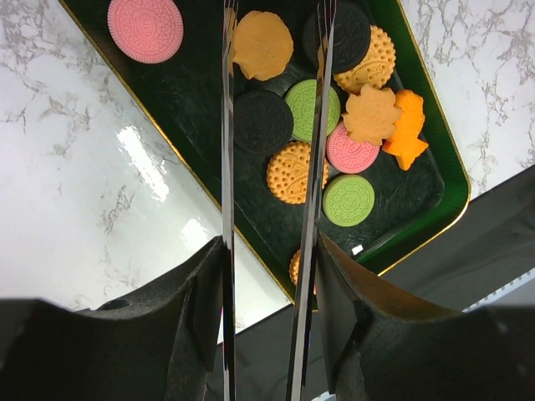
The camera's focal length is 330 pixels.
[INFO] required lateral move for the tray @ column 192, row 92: Left.
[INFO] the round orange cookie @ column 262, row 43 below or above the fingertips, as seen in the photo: Above.
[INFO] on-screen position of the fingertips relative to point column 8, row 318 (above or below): Above.
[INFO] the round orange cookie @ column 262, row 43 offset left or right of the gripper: 0.005 metres to the left.
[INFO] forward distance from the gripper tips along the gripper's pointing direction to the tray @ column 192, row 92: 0.122 metres.
